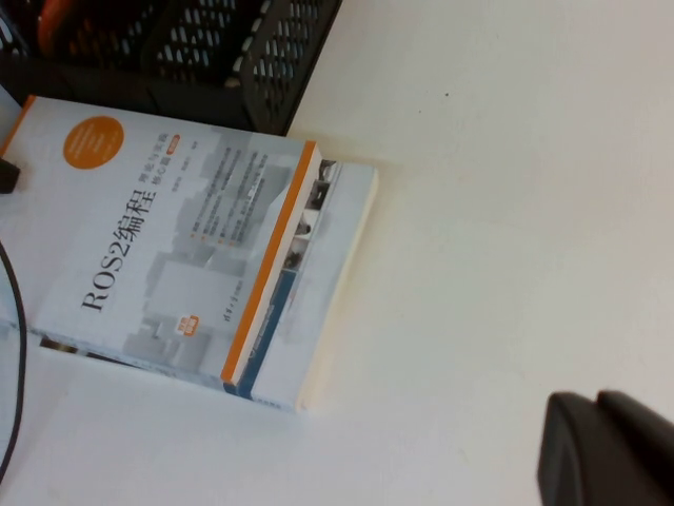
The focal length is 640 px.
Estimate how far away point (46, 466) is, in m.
0.447
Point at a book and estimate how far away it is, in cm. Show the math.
Position in the image: (164, 241)
Endpoints: (134, 364), (200, 125)
Apparent span = √((200 - 134)² + (364 - 125)²) = 248 px
Physical span ≈ 19.1 cm
Distance from the camera = focal length × physical span / apparent span = 640 × 19.1 / 248 = 49.3 cm
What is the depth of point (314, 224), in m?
0.467
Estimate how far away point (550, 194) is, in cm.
48.3
